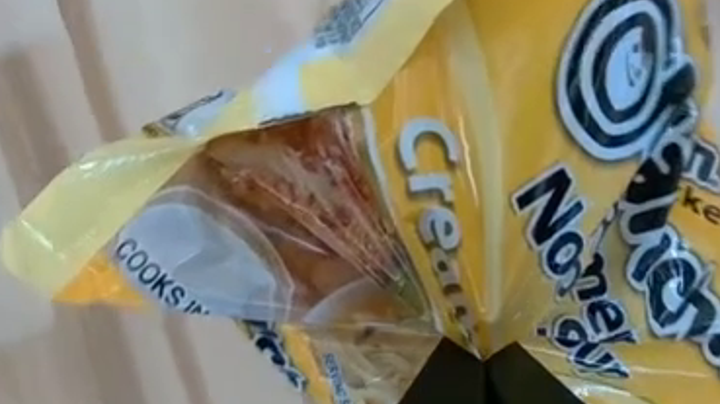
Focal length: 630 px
What is the Euclidean distance between the spot at pixel column 51, row 324 and the spot at pixel column 498, row 291 in inches? I get 8.2 inches.
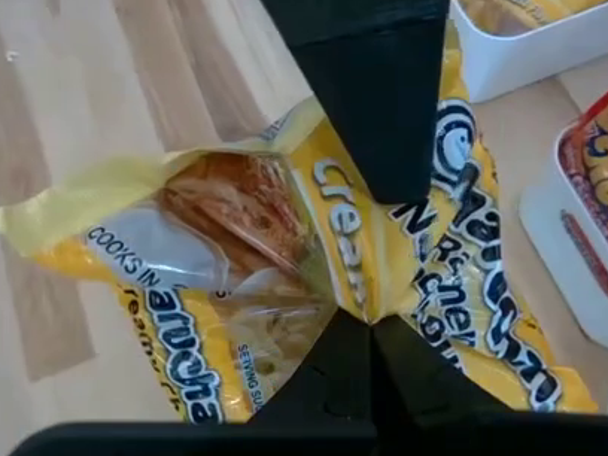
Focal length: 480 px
What is the Euclidean distance between the spot at pixel column 15, row 128 and the spot at pixel column 593, row 72 in inches? I get 18.1 inches.
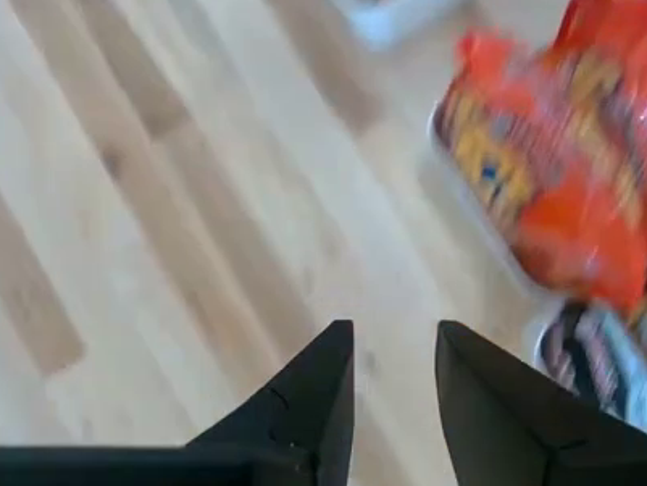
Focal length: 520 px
What is the Euclidean distance between the spot at pixel column 454, row 230 and the spot at pixel column 236, row 100 in inches? I get 7.6 inches.
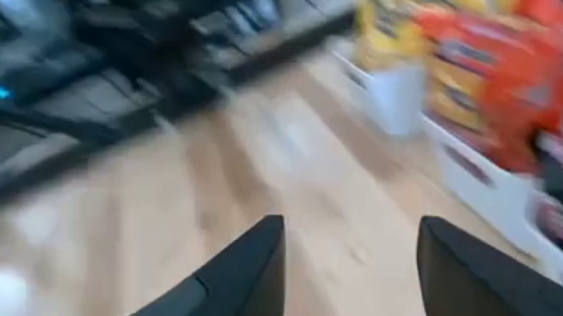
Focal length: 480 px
What is the Euclidean distance between the spot at pixel column 337, row 185 and the spot at pixel column 201, row 133 in inches? I get 9.6 inches.
